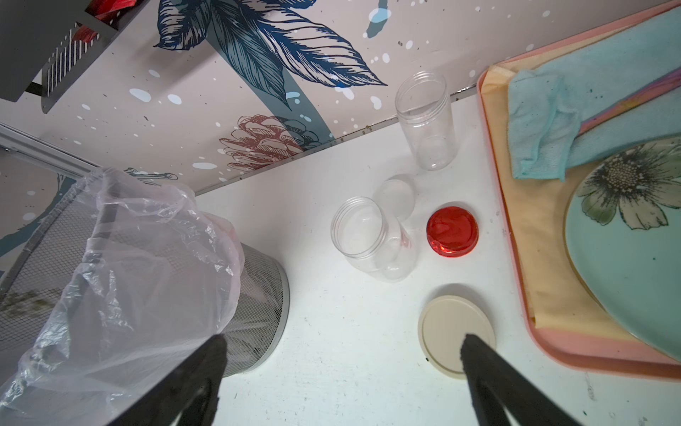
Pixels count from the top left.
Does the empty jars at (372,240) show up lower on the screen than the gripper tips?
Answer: No.
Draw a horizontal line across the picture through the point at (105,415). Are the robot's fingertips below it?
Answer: No.
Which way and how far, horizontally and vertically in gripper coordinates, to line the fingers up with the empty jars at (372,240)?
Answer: 30 millimetres right, 45 millimetres down.
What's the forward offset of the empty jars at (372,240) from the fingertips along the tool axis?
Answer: 141 millimetres.
